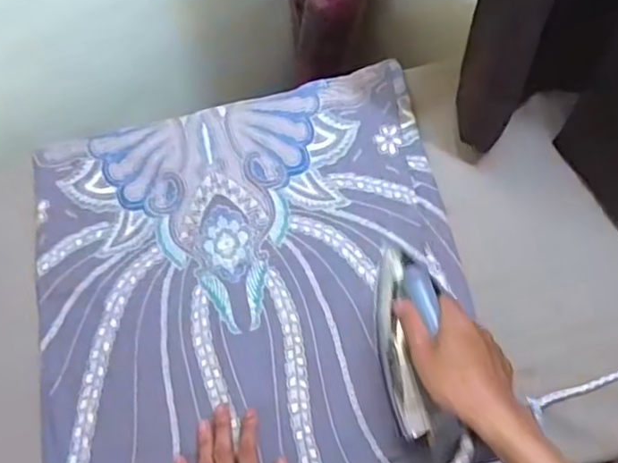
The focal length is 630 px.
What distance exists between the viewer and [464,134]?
0.66 metres

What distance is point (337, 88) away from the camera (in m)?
0.73

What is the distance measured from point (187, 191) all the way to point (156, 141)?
7.6 cm

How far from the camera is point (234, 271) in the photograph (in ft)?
2.19

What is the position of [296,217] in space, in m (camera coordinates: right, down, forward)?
(-0.012, -0.014, 0.684)

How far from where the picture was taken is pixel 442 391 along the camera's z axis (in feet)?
1.58

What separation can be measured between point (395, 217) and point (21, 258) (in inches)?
17.42

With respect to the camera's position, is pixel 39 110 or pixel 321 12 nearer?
pixel 39 110

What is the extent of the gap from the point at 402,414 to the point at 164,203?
1.117 feet

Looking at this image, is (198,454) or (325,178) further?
(325,178)

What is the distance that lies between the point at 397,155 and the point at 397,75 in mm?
102

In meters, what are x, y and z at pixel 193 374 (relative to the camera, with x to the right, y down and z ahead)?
(-0.115, 0.144, 0.639)

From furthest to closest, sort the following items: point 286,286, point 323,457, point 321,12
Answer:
point 321,12 > point 286,286 > point 323,457

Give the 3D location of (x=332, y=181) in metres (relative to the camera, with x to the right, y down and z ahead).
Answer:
(0.027, -0.053, 0.695)

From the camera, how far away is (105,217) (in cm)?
71.3

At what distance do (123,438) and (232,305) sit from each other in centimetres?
16.5

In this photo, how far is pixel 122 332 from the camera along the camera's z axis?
0.66 m

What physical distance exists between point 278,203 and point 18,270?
0.33m

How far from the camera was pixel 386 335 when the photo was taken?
24.36 inches

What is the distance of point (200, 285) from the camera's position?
2.194 feet

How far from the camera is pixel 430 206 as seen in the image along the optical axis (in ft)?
2.20

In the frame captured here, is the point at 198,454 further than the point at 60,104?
No

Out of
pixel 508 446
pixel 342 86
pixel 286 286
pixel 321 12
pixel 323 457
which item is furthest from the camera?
pixel 321 12
